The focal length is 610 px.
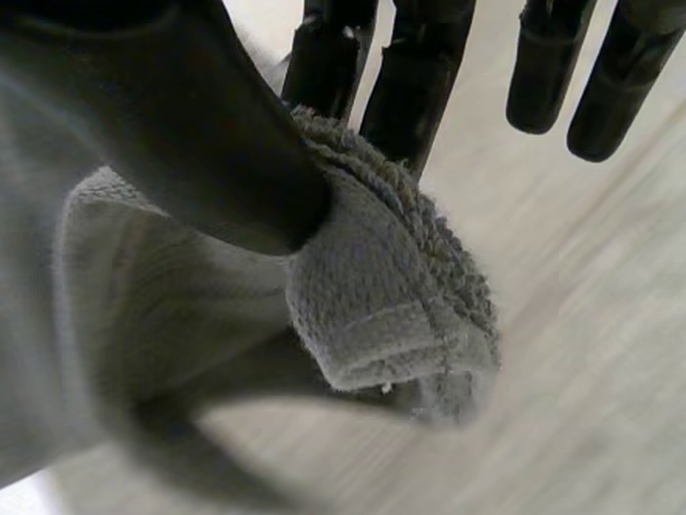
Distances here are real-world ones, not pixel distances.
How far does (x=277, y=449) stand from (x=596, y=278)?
0.373 meters

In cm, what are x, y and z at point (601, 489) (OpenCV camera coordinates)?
(21.7, 19.5, 49.8)

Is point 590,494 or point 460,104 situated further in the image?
point 460,104

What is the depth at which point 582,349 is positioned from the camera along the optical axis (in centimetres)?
56.6

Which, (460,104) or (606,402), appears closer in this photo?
(606,402)

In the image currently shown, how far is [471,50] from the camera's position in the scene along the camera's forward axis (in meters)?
0.839

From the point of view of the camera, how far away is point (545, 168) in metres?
0.690

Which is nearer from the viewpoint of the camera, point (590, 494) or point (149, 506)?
point (590, 494)

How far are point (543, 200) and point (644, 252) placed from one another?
122 millimetres

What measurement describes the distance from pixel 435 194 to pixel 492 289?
0.153 metres

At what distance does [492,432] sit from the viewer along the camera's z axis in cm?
56.2

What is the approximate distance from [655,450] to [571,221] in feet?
0.812

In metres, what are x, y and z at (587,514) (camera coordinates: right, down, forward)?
(0.204, 0.214, 0.492)

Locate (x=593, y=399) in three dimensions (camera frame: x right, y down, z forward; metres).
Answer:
(0.226, 0.128, 0.538)

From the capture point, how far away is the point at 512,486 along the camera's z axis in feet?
1.735

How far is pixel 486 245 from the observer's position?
2.195 ft

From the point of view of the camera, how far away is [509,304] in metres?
0.621

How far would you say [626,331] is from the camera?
21.97 inches

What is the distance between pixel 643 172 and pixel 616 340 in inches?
7.58

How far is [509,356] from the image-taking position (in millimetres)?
593

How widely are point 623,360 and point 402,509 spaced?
9.65 inches
